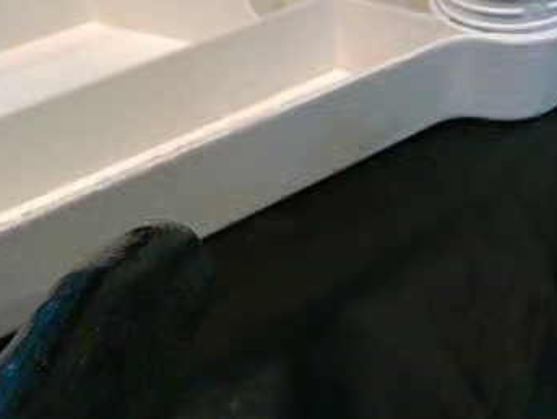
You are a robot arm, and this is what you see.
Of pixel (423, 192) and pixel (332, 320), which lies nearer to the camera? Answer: pixel (332, 320)
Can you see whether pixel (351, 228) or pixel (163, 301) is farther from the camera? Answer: pixel (351, 228)
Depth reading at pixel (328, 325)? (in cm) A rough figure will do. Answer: 18
